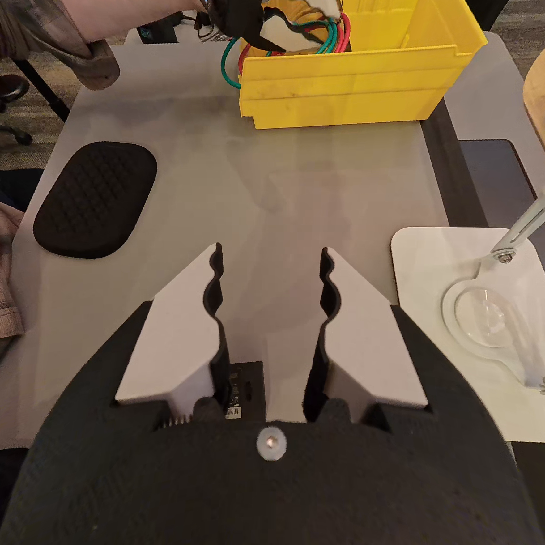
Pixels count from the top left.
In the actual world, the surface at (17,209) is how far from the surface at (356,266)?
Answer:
Just about 54.8 cm.
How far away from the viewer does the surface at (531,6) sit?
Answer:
Somewhere near 172.8 cm.
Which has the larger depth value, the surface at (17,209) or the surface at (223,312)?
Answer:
That would be the surface at (17,209).
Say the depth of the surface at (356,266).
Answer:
30.3 cm from the camera.
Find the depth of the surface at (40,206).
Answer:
34.8 cm or so.
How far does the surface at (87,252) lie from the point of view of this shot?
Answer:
Roughly 30.8 cm.
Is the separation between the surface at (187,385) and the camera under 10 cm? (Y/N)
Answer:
Y
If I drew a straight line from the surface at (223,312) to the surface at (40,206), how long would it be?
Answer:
It comes to 31.1 cm.
